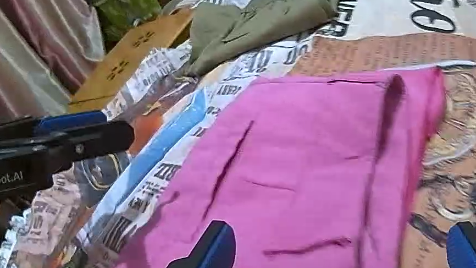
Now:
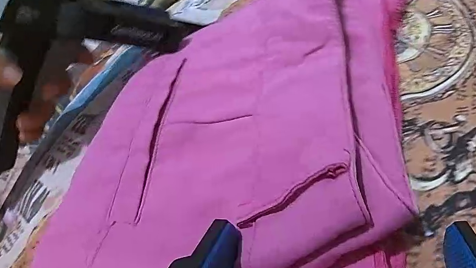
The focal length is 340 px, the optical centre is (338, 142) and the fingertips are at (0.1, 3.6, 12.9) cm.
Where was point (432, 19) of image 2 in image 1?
[454, 96]
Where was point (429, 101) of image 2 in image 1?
[456, 161]
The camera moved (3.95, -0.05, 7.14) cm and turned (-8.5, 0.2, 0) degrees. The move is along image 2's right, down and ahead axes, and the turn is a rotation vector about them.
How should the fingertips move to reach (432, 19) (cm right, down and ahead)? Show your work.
Same point in image 1: (454, 96)
Lens distortion: too large to triangulate
Depth by eye ~ 21.4 cm
Right of the camera ~ 6.4 cm
Down from the camera ~ -8.4 cm
Offset = (right, down, depth) - fingertips = (6.4, -8.4, 21.4) - (0.1, 3.6, 12.9) = (6.3, -12.0, 8.5) cm
Between the fingers? no
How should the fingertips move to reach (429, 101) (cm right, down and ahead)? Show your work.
Same point in image 1: (456, 161)
Lens distortion: too large to triangulate
Depth by eye ~ 17.1 cm
Right of the camera = (x - centre x) * depth / focal length = (429 - 338) * 17.1 / 340 = 4.6 cm
Down from the camera = (y - centre y) * depth / focal length = (101 - 142) * 17.1 / 340 = -2.1 cm
Offset = (right, down, depth) - fingertips = (4.6, -2.1, 17.1) - (0.1, 3.6, 12.9) = (4.5, -5.7, 4.2) cm
Between the fingers? no
